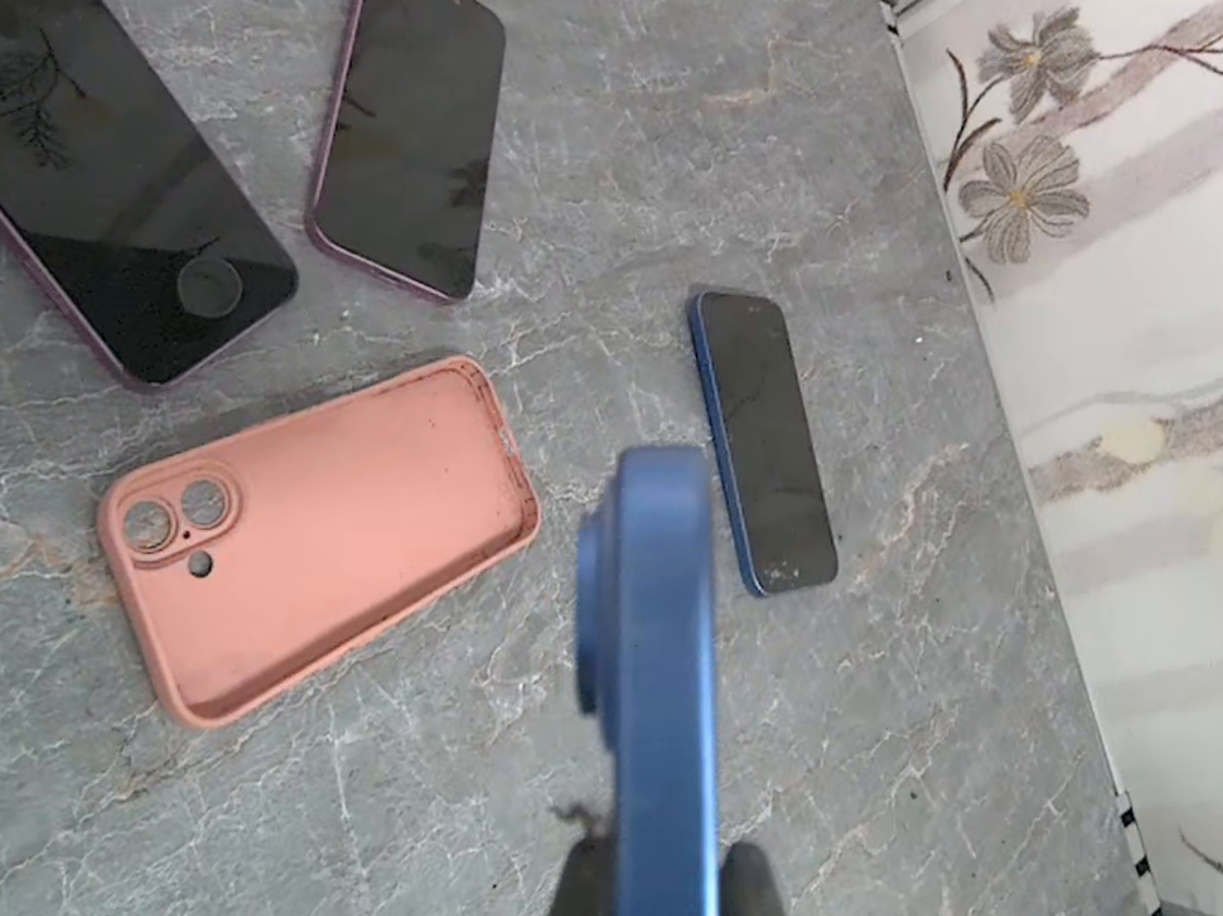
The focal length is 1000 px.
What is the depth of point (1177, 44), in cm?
76.6
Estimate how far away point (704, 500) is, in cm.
7.9
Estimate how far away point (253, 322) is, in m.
0.34
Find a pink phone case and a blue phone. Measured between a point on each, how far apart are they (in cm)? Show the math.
Pink phone case: pixel (374, 497), depth ≈ 35.5 cm
Blue phone: pixel (774, 491), depth ≈ 50.5 cm
Gap across the image ≈ 15.8 cm
Depth gap = 50.5 - 35.5 = 15.0 cm
Straight-line distance = √(gap across the image² + depth gap²) = √(15.8² + 15.0²) = 21.8 cm
